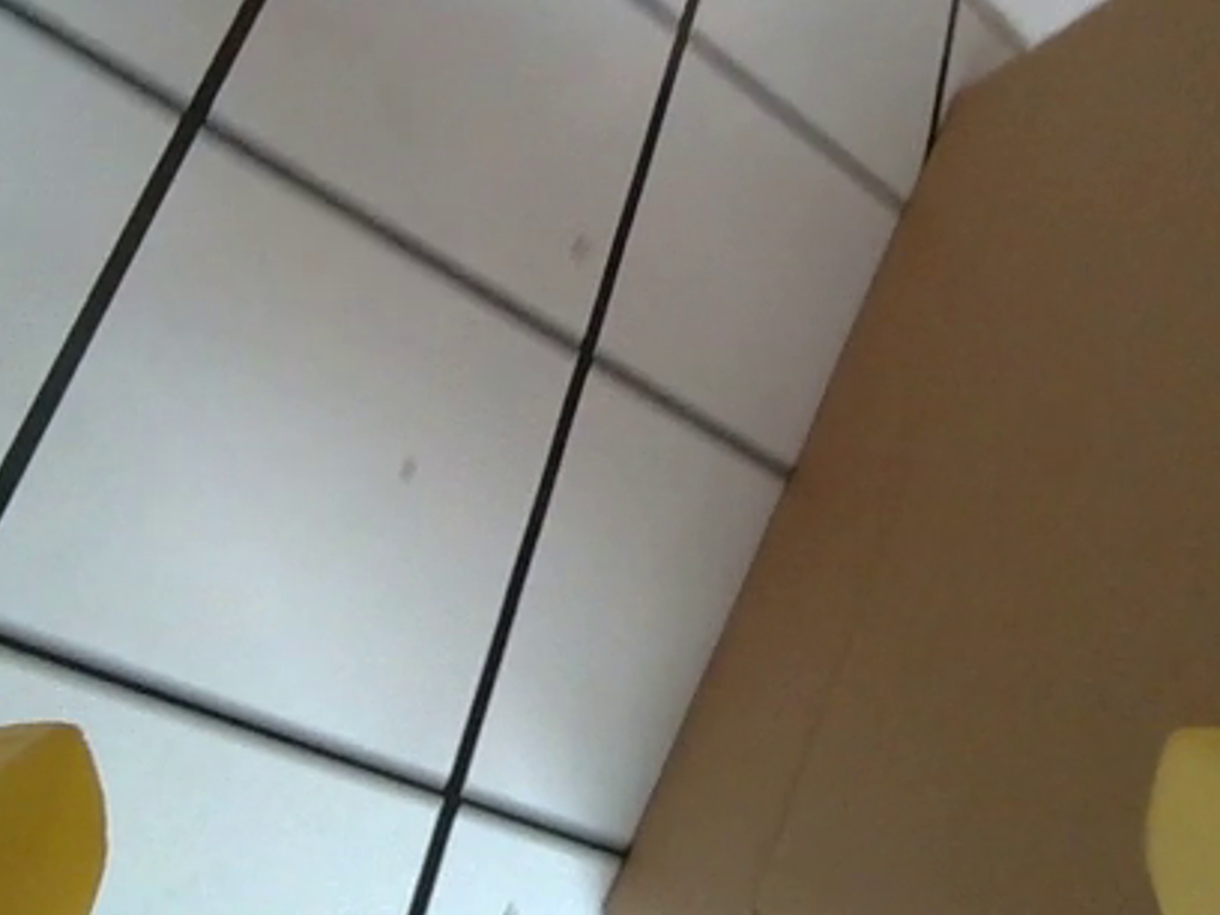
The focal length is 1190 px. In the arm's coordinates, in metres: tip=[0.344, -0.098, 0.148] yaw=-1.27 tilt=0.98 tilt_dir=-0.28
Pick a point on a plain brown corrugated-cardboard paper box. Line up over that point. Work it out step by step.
Plain brown corrugated-cardboard paper box: pixel (1194, 429)
Going straight down, the gripper lands at: (98, 750)
Error right in the image ≈ 0.135 m
Error up in the image ≈ 0.052 m
Image right, in the arm's axes = (cos(yaw), sin(yaw)) = (cos(-1.27), sin(-1.27)) = (0.296, -0.955)
Image up, in the arm's axes = (-sin(yaw), cos(yaw)) = (0.955, 0.296)
Move = error right * image right + error up * image up = 0.135 * (0.296, -0.955) + 0.052 * (0.955, 0.296) = (0.090, -0.114) m
Goal = tip + move = (0.344, -0.098) + (0.090, -0.114) = (0.434, -0.212) m
Length of the move = sqrt(0.090^2 + (-0.114)^2) = 0.145 m
Lined up already (within 0.02 m)? 0.145 >= 0.02, so no
